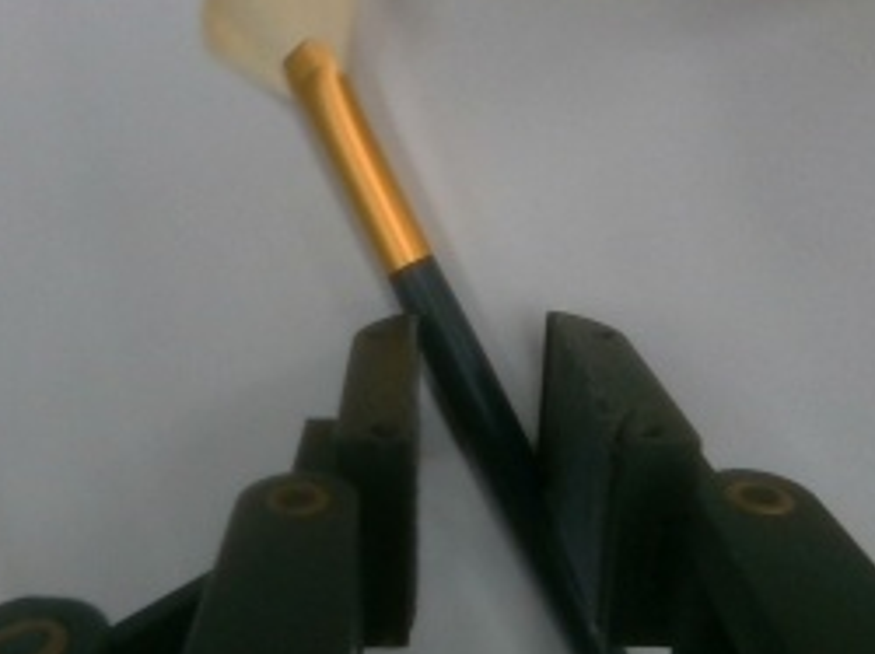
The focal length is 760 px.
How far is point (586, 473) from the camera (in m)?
0.077
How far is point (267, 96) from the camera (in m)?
0.111
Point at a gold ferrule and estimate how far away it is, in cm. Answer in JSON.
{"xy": [313, 71], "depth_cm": 10.9}
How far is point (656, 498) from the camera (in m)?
0.070
